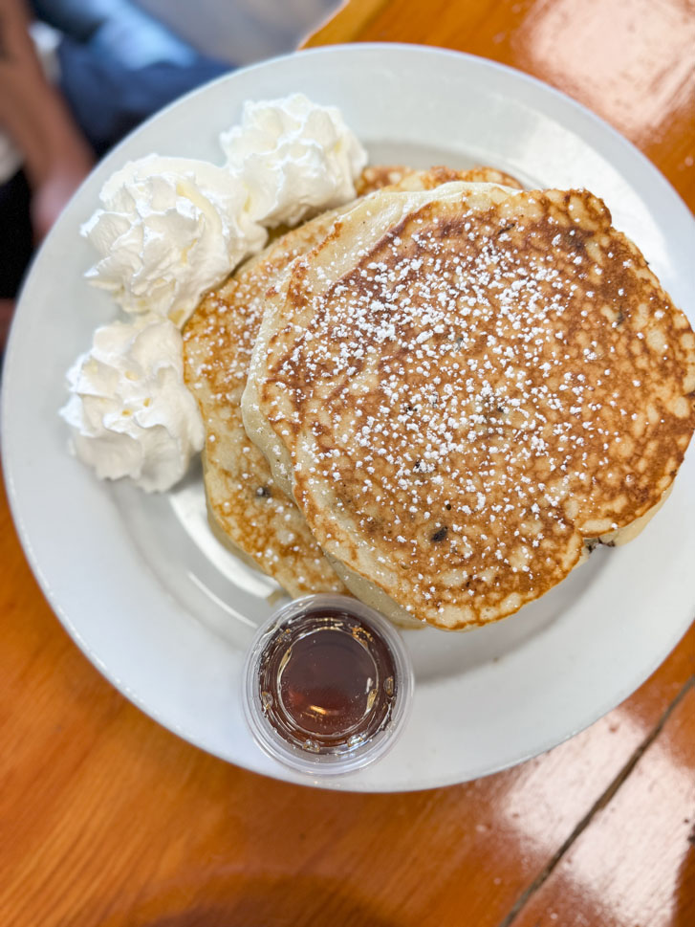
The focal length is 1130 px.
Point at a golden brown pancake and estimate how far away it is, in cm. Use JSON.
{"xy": [221, 410], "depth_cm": 40.3}
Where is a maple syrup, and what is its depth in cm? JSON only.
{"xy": [327, 684], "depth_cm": 40.6}
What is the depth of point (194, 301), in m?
0.409
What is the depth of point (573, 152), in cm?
42.2
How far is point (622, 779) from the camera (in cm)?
42.6
